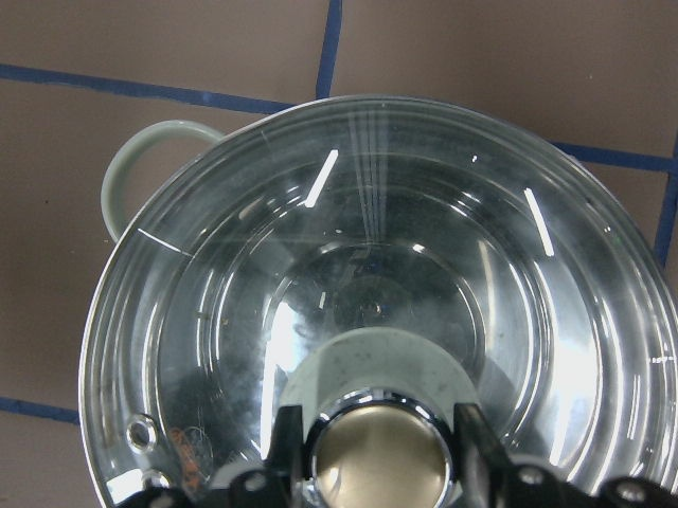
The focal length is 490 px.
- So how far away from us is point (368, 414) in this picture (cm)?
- 15 cm.
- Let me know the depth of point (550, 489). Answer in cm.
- 11 cm.
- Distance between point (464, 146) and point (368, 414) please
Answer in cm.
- 12 cm.
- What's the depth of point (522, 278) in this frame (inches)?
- 10 in.
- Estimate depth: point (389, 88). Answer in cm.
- 33 cm.
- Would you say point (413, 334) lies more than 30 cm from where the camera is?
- No.
